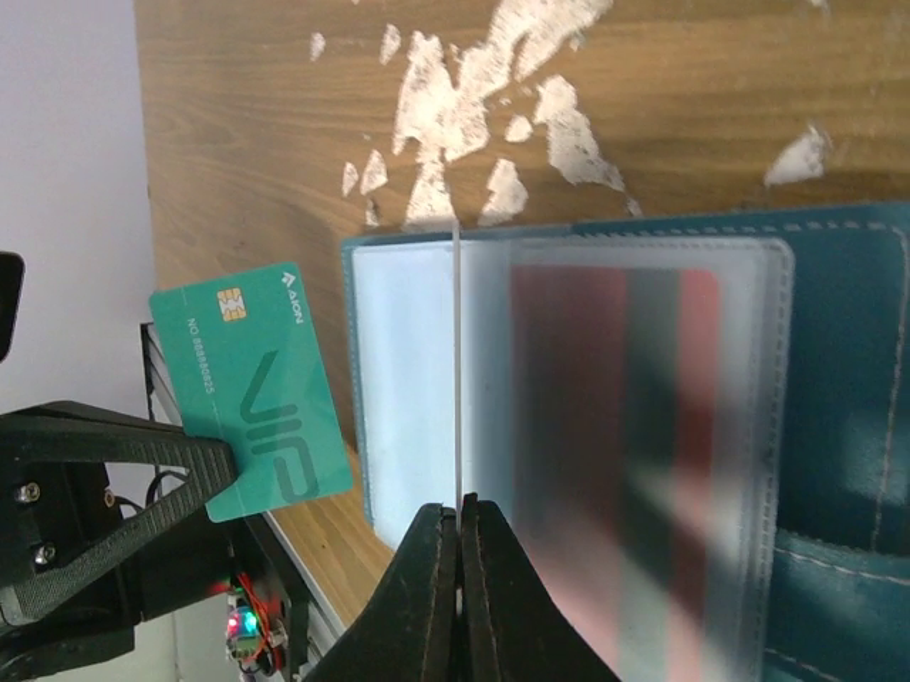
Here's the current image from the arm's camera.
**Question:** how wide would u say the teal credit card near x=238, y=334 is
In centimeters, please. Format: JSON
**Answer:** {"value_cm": 5}

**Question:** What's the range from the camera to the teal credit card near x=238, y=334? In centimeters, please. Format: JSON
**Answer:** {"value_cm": 19}

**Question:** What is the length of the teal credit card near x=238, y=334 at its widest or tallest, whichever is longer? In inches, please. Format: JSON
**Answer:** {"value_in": 3}

